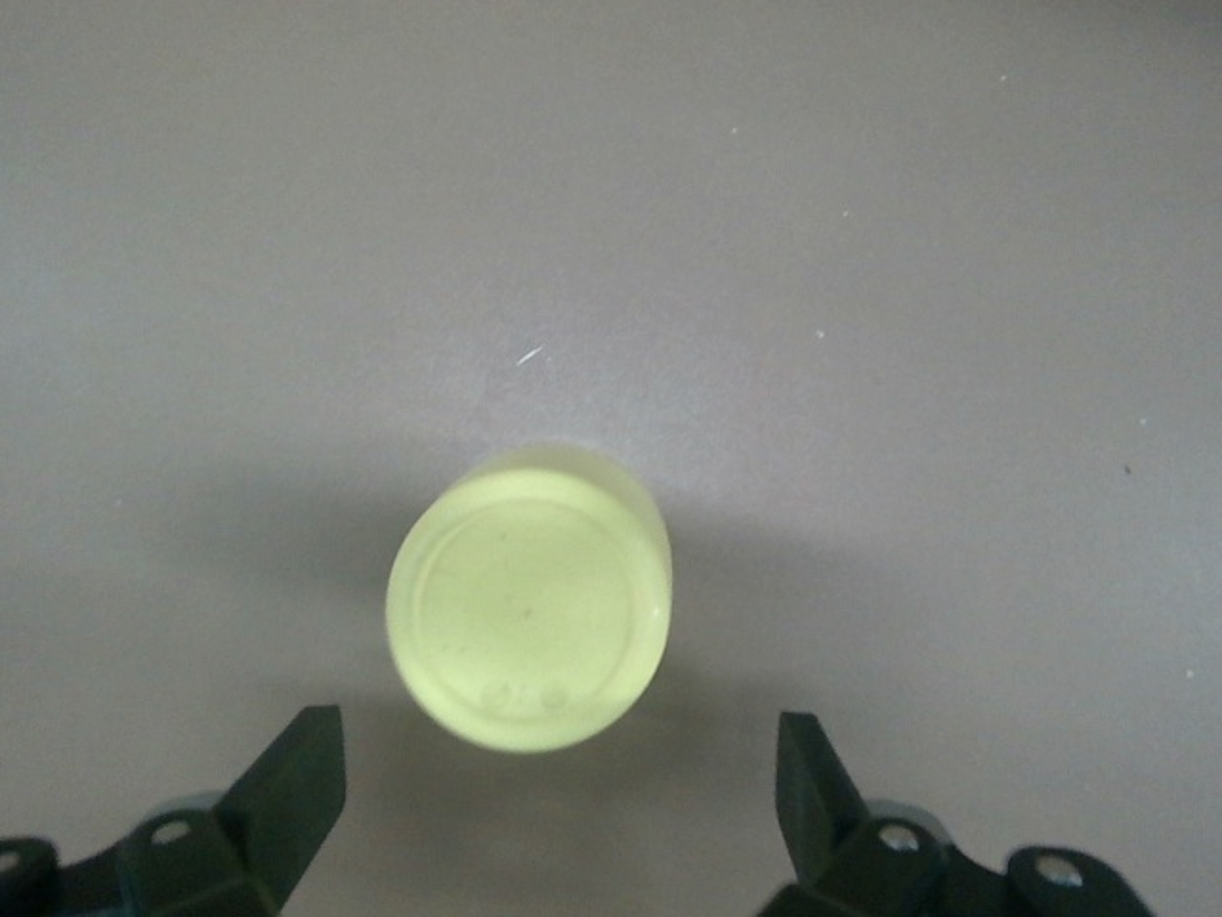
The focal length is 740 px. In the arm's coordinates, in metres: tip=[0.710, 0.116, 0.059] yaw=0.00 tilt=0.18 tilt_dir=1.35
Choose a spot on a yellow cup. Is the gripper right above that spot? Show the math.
Yellow cup: pixel (527, 597)
Where the gripper would land: (567, 730)
Gap right in the image ≈ -0.007 m
Gap up in the image ≈ 0.032 m
Image right, in the arm's axes = (cos(yaw), sin(yaw)) = (cos(0.00), sin(0.00)) = (1.000, 0.000)
Image up, in the arm's axes = (-sin(yaw), cos(yaw)) = (0.000, 1.000)
Move = gap right × image right + gap up × image up = -0.007 × (1.000, 0.000) + 0.032 × (0.000, 1.000) = (-0.007, 0.032) m
Goal = tip + move = (0.710, 0.116) + (-0.007, 0.032) = (0.703, 0.148) m
Length of the move = √((-0.007)² + 0.032²) = 0.033 m
Lined up (within 0.02 m)? 0.033 ≥ 0.02, so no
